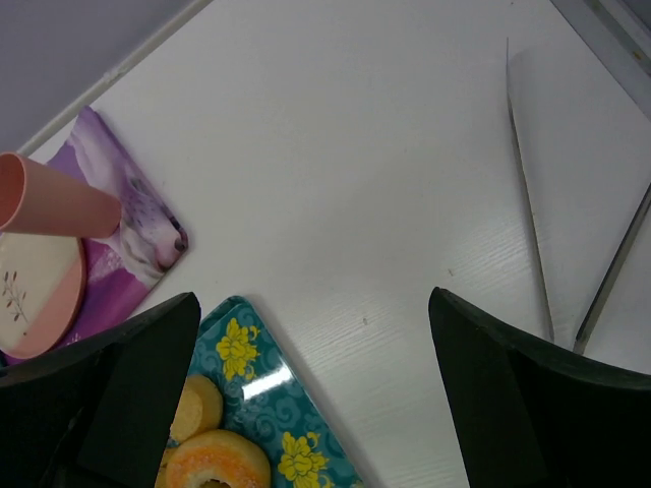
<question>A crop window starts centred on the image; to move it farther from the pink cup, should it slide right or left? Return JSON.</question>
<answer>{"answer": "right"}</answer>
<question>To grab the pink cup, should the gripper head right or left in the camera's view? Return JSON.</question>
<answer>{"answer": "left"}</answer>
